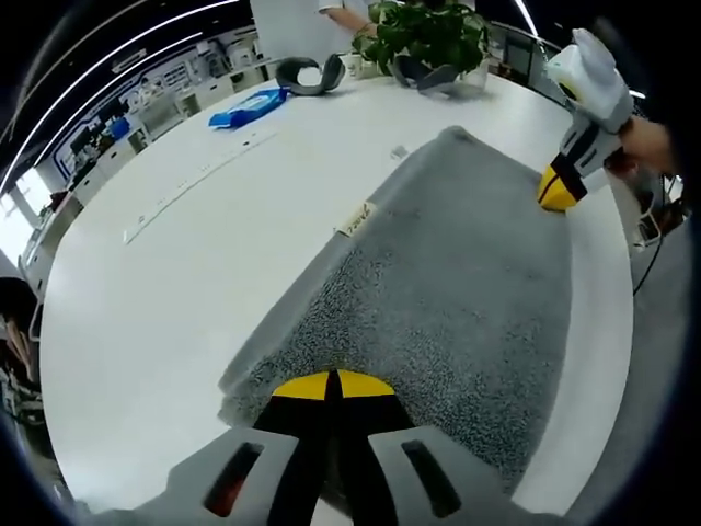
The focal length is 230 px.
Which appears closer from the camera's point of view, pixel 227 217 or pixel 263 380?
pixel 263 380

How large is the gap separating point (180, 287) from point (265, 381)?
126mm

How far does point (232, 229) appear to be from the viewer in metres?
0.198

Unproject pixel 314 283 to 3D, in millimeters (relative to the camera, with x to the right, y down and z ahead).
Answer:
(-17, 10, 141)

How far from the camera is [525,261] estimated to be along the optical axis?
130mm

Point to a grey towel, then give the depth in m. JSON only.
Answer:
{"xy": [438, 274], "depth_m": 0.134}

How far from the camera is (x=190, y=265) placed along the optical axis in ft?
0.592

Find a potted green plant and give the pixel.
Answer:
[428,31]

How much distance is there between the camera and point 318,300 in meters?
0.132

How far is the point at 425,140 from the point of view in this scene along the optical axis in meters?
0.260

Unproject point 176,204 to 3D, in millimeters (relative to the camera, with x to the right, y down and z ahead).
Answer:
(-220, -82, 242)

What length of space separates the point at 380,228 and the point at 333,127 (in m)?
0.232

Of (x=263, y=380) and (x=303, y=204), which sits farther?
(x=303, y=204)

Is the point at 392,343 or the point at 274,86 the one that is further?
the point at 274,86

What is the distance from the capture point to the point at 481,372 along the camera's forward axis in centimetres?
10.0

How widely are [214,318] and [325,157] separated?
0.207 metres

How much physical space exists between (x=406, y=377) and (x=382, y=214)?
0.111 meters

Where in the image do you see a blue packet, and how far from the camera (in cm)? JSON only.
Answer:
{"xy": [248, 107], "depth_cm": 37.1}

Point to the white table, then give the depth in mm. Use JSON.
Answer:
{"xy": [186, 274], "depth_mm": 176}

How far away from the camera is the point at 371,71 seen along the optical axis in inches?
19.06

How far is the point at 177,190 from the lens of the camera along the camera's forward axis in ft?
0.867
